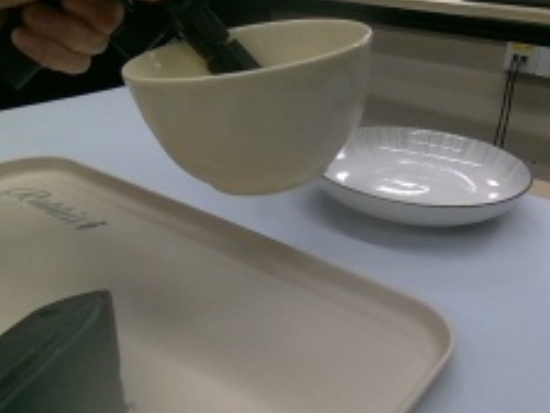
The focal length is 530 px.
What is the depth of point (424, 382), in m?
0.231
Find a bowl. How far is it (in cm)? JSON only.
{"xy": [253, 128], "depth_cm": 23.6}
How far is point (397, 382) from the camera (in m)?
0.247
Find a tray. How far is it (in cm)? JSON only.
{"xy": [287, 358], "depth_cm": 25.7}
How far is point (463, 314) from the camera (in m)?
0.299
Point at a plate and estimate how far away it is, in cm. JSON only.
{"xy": [419, 177], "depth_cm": 45.8}
